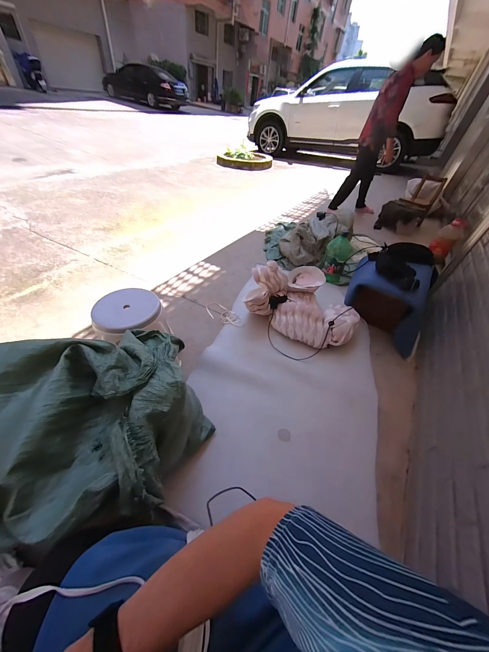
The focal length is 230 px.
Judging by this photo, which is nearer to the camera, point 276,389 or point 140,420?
point 140,420

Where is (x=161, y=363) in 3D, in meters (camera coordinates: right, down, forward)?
(-0.245, 0.109, 0.688)

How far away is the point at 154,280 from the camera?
1618 mm

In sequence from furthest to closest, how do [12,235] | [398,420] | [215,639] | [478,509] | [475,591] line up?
[12,235] > [398,420] > [478,509] > [475,591] > [215,639]

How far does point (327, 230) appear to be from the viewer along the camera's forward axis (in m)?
1.83

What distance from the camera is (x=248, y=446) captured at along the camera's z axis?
966mm

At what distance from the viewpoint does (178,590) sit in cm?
21.7

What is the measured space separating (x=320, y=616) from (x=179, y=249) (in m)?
2.21

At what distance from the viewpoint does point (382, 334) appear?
1.33m

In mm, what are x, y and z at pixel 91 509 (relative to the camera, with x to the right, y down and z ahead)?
(-301, 362, 460)

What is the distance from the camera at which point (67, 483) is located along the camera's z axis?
0.48 metres

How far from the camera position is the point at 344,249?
157.4cm

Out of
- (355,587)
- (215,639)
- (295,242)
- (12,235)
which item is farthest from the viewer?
(12,235)

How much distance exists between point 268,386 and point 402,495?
1.908 feet

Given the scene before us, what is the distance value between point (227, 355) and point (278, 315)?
0.35m

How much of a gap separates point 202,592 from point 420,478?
861mm

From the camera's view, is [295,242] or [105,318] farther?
[295,242]

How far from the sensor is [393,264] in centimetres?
117.7

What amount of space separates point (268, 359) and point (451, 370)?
72.7cm

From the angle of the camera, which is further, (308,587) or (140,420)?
(140,420)

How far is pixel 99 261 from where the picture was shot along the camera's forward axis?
1738 millimetres

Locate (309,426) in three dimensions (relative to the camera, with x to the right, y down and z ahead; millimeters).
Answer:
(279, 429, 1001)

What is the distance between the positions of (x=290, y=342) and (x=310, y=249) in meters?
0.90
